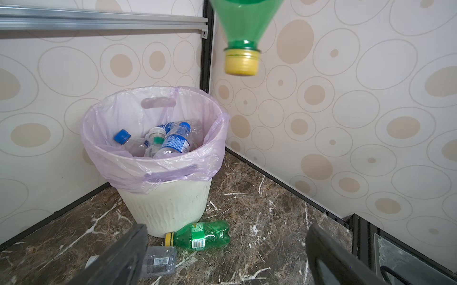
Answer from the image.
The sideways direction that takes the gripper toward the green bottle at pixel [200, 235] is left.
The translation of the yellow cap at pixel [169, 236] that puts it where the green bottle at pixel [200, 235] is, in camera coordinates, is 0.079 meters right, 0.003 meters up and 0.002 meters back.
Shifting the lilac bag at pixel [173, 104] onto where the green bottle at pixel [200, 235] is means going, along the camera's axes, 0.085 meters right, 0.316 meters down and 0.058 meters back.
